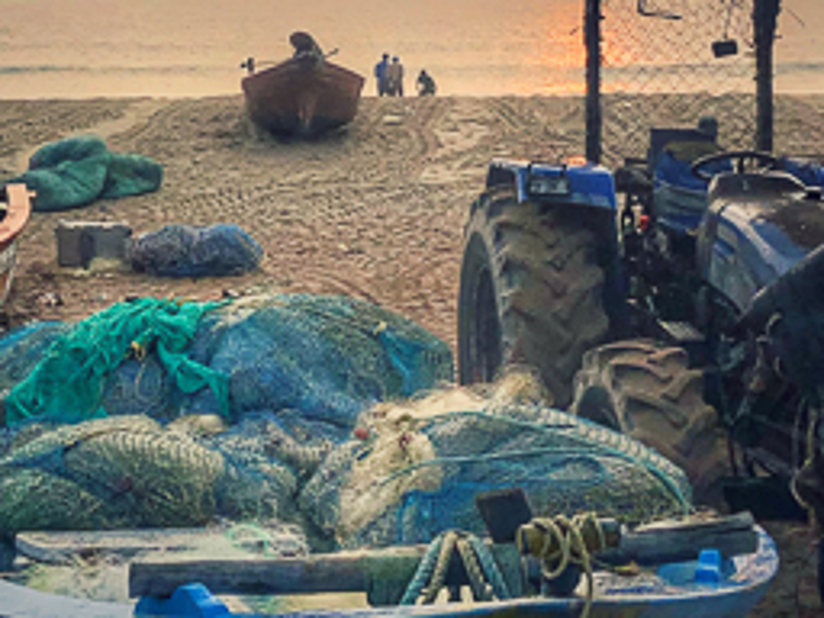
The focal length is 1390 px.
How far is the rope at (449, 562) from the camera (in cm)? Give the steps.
Edges: (401, 601), (513, 595)
Actual size ≈ 28.2 cm
Size in pixels = √((513 - 401)² + (601 - 595)²) = 112 px
Distance = focal length × actual size / size in pixels = 1390 × 28.2 / 112 = 350.0 cm
